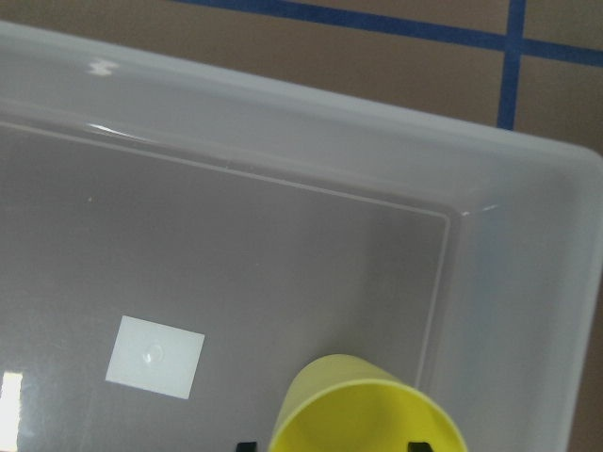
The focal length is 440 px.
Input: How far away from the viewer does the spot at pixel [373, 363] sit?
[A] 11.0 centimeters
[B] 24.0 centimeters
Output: B
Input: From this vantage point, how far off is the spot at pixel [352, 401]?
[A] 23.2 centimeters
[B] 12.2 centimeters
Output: A
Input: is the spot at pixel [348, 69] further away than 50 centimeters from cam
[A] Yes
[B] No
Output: B
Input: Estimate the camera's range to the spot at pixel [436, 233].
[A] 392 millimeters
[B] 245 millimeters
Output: B
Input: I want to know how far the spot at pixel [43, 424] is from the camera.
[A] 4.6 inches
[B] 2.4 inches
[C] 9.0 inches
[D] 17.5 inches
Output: C
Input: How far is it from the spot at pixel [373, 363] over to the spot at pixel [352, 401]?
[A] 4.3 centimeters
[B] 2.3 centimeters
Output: B
